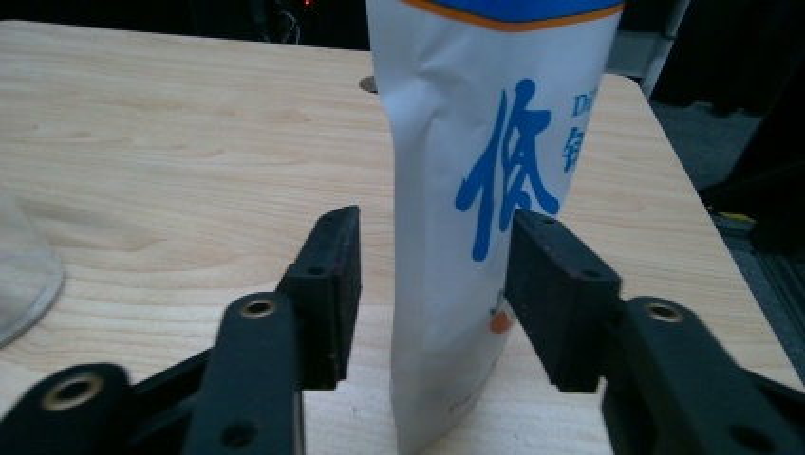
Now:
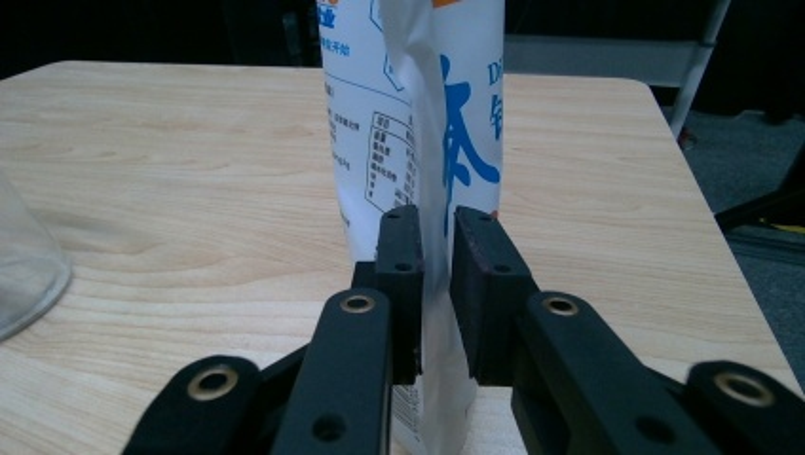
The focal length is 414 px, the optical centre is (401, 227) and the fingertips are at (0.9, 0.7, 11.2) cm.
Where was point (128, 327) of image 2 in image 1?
[139, 333]
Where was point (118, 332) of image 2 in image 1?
[129, 340]
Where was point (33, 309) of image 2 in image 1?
[26, 315]
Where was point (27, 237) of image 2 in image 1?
[7, 232]
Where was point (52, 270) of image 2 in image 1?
[41, 269]
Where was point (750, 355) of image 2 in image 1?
[757, 354]
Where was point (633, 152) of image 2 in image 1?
[631, 152]
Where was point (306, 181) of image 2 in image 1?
[310, 172]
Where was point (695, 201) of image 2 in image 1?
[693, 203]
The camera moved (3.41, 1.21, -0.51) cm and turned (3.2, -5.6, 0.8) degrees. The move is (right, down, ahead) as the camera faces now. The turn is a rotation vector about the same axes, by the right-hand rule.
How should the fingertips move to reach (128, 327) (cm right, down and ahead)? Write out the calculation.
In image 1: (139, 333)
Lens distortion: small
With the camera's turn undone = (139, 333) rotated by (-3.2, 5.6, -0.8) degrees = (191, 355)
Disparity in x = 191 - 128 = 63 px
Pixels from centre = 191 - 401 = -210 px
Depth = (focal length * move right - pixels from centre * move ahead) / disparity = (414 * 3.41 - (-210) * (-0.51)) / 63 = (1411.74 - 107.1) / 63 = 1304.64 / 63 = 20.7 cm
Right of the camera ≈ -13.9 cm
Down from the camera ≈ 5.0 cm
Offset = (right, down, depth) - fingertips = (-13.9, 5.0, 20.7) - (0.9, 0.7, 11.2) = (-14.8, 4.3, 9.5) cm
If I closed now, would that point be between the fingertips? no
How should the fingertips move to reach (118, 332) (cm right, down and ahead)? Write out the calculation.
In image 1: (129, 340)
Lens distortion: small
With the camera's turn undone = (129, 340) rotated by (-3.2, 5.6, -0.8) degrees = (181, 361)
Disparity in x = 181 - 118 = 63 px
Pixels from centre = 181 - 401 = -220 px
Depth = (focal length * move right - pixels from centre * move ahead) / disparity = (414 * 3.41 - (-220) * (-0.51)) / 63 = (1411.74 - 112.2) / 63 = 1299.54 / 63 = 20.6 cm
Right of the camera = (x - centre x) * depth / focal length = (118 - 401) * 20.6 / 414 = -14.1 cm
Down from the camera = (y - centre y) * depth / focal length = (332 - 227) * 20.6 / 414 = 5.2 cm
Offset = (right, down, depth) - fingertips = (-14.1, 5.2, 20.6) - (0.9, 0.7, 11.2) = (-15.0, 4.5, 9.4) cm
If I closed now, would that point be between the fingertips? no
